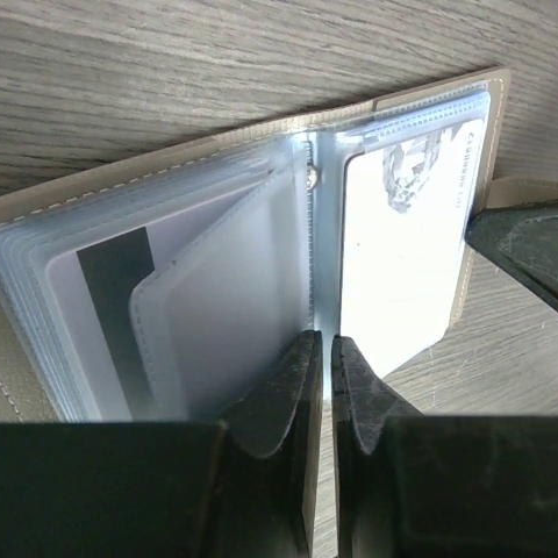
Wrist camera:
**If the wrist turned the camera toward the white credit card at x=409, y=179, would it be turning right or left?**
Right

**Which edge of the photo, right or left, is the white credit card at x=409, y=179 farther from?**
Left

